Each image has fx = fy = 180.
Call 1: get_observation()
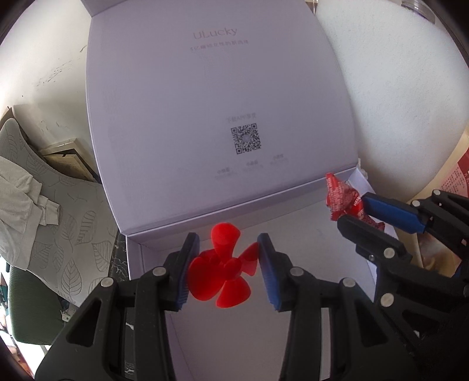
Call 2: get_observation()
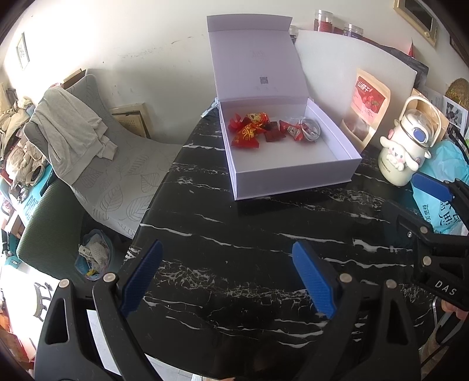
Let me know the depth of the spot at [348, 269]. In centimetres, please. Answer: 19.2 cm, roughly.
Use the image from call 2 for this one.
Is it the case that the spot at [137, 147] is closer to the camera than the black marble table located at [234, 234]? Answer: no
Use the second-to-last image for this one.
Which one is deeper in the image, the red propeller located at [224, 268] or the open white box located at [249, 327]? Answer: The open white box, I'd say.
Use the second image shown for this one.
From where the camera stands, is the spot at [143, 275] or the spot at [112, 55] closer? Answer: The spot at [143, 275] is closer to the camera.
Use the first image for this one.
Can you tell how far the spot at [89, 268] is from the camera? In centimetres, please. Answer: Roughly 40.7 cm from the viewpoint.
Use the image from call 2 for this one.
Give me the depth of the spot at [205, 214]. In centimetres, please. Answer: 26.5 cm, roughly.
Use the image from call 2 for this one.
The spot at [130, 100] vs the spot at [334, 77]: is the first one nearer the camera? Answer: no
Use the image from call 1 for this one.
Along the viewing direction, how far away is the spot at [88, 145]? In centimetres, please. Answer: The spot at [88, 145] sits about 48.6 cm away.
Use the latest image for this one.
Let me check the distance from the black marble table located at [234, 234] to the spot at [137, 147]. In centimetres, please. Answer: Just about 76.9 cm.
